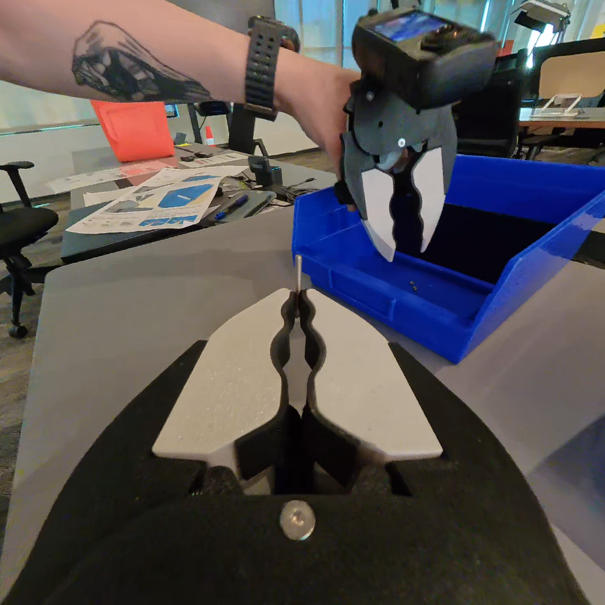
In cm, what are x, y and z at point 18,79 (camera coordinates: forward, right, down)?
(24.7, -23.1, -18.0)

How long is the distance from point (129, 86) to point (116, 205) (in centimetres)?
56.3

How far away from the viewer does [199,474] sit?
2.32 inches

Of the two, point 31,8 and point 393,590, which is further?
point 31,8

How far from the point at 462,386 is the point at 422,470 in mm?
199

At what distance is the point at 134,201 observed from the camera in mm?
729

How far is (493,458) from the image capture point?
0.063m

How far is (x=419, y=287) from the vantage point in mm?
345

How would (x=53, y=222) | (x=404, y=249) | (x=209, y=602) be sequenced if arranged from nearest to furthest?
(x=209, y=602)
(x=404, y=249)
(x=53, y=222)

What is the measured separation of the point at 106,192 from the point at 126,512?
1.202 meters

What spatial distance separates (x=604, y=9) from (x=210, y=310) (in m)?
7.405

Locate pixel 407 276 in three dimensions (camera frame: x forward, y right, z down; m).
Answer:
(0.368, 0.127, -0.031)

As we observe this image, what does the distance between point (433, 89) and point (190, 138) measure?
195.97 inches

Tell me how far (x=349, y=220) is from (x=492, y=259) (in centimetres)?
16.2

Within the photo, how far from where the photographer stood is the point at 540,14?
213.3 cm

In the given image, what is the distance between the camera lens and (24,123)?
3570mm

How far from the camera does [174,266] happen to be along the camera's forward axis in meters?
0.434

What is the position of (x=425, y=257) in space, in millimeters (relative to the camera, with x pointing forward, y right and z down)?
(383, 155, -55)

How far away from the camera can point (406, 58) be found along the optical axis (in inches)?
6.58

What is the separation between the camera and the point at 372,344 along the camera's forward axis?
3.75 inches

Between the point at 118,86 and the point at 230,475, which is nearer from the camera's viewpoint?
the point at 230,475

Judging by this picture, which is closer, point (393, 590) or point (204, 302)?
point (393, 590)

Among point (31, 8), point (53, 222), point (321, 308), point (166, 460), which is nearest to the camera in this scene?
point (166, 460)
